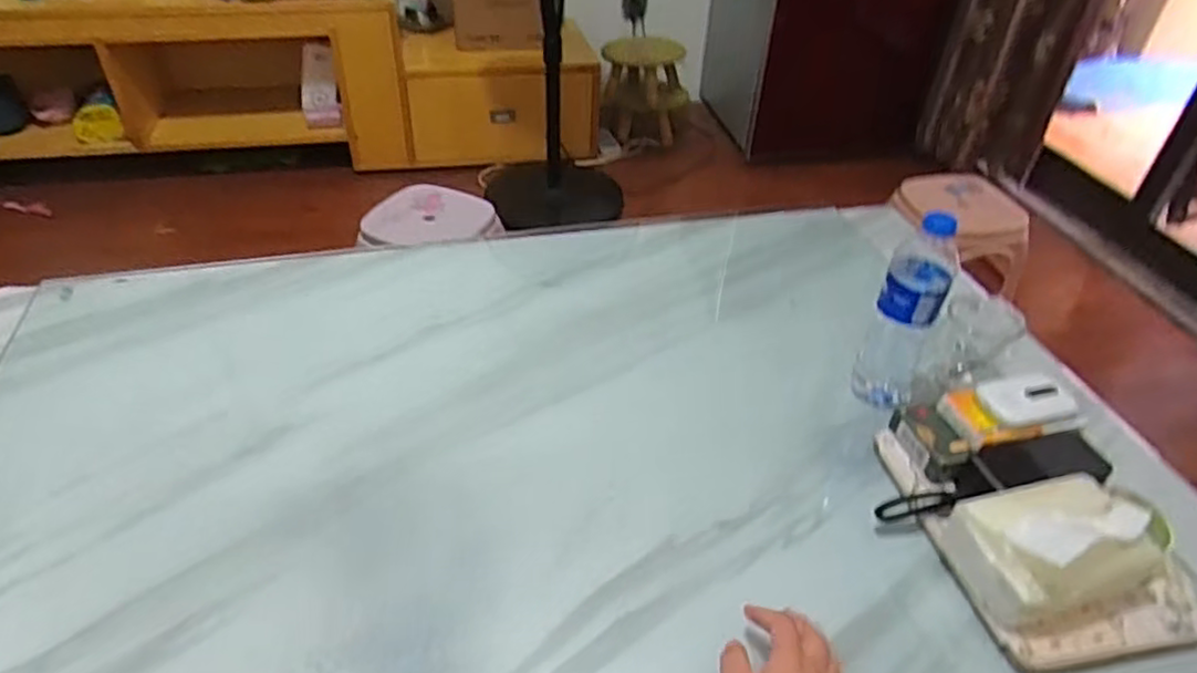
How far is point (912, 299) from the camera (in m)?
0.78
